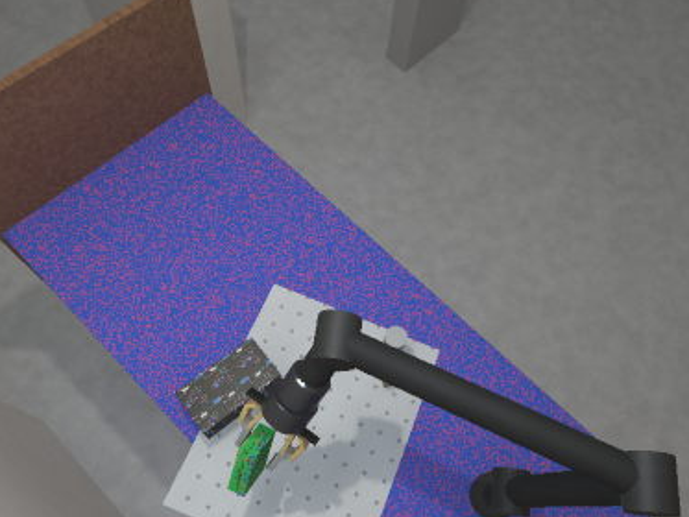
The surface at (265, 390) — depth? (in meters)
1.084
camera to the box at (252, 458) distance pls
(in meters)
0.891
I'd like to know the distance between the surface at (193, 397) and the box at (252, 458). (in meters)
0.211
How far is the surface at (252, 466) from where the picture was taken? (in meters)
0.896
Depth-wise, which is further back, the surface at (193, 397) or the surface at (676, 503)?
surface at (193, 397)
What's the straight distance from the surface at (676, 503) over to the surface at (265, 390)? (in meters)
0.667
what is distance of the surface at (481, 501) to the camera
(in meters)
1.025
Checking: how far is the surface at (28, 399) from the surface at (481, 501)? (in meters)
1.559
